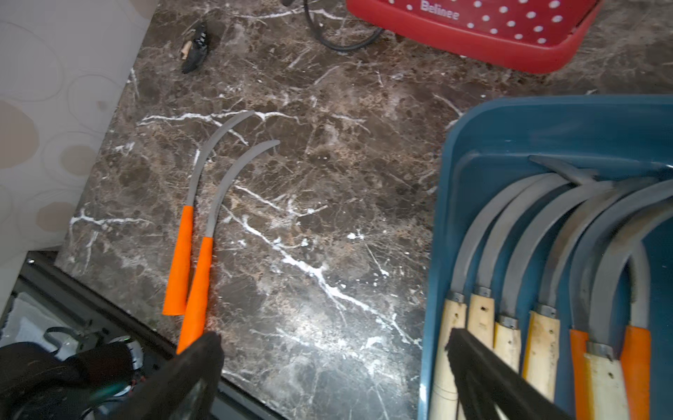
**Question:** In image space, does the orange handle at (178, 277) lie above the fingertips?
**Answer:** Yes

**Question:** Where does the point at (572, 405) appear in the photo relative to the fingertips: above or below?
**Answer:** Below

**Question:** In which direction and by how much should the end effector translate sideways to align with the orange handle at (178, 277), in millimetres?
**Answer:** Left: 222 millimetres

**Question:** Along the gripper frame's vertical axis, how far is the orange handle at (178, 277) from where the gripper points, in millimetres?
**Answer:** Down: 140 millimetres

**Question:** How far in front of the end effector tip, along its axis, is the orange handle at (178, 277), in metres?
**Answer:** 0.191 metres

